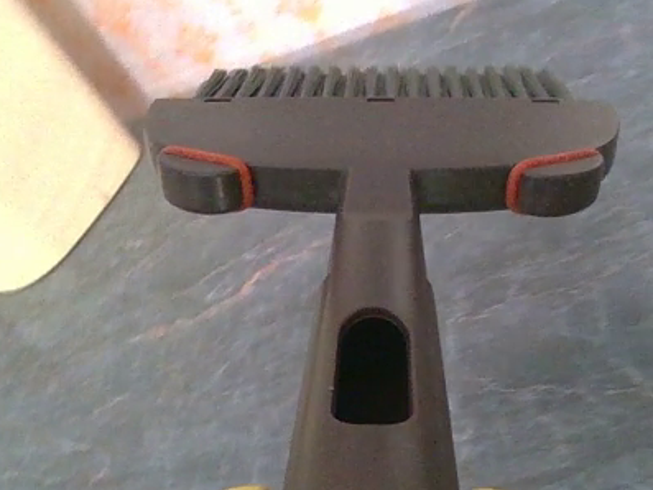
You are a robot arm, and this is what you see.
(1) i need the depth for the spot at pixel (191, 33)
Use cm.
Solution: 68.9 centimeters.
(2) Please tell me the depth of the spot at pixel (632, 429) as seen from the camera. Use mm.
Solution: 224 millimeters.
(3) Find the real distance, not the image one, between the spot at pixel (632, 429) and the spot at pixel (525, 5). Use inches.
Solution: 13.6 inches.
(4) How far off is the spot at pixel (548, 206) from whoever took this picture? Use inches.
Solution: 6.5 inches.
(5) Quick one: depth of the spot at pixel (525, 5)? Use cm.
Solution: 46.8 centimeters.
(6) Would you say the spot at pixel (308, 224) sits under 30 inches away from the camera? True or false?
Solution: True.
